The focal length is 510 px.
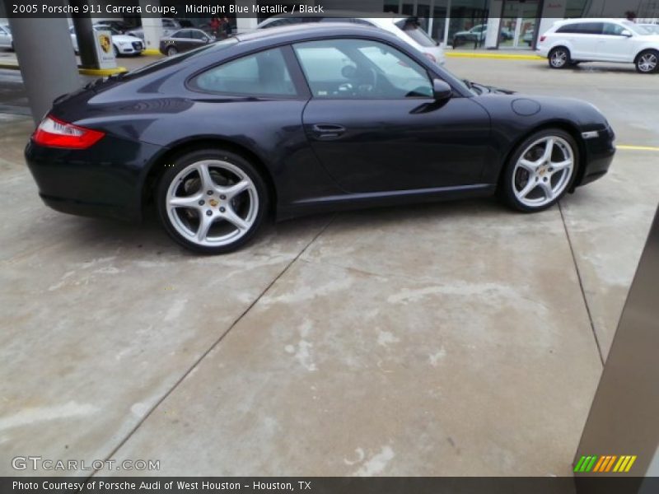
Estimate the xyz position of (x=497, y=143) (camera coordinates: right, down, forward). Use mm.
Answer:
(1243, -763, 3756)

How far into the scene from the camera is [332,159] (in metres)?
3.46

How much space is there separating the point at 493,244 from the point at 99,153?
268cm

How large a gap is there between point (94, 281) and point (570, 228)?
3397 mm

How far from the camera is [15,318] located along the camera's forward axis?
2807 millimetres

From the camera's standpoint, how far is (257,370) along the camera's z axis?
7.90 feet

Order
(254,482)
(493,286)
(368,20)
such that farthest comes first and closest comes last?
1. (368,20)
2. (493,286)
3. (254,482)

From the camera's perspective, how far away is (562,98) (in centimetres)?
412

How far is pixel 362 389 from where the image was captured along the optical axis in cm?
228

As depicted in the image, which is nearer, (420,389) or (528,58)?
(420,389)

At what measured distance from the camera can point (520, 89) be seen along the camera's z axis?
11766 mm

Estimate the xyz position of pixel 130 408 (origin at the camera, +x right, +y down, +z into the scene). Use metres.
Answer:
(-0.86, 0.70, 2.19)

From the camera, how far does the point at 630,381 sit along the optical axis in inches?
57.4

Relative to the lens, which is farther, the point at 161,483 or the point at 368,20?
the point at 368,20

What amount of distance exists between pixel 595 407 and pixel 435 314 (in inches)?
47.4

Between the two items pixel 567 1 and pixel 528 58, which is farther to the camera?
pixel 567 1

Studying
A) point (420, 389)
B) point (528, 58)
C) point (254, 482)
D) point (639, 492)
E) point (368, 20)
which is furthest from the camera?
point (528, 58)

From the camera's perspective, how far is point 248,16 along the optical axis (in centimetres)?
2509

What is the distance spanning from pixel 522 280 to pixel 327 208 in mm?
1380

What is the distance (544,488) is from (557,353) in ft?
2.75

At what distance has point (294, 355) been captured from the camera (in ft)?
8.21

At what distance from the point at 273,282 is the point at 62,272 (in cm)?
138

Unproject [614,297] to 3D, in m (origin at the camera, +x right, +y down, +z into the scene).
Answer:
(1.67, 0.30, 2.99)
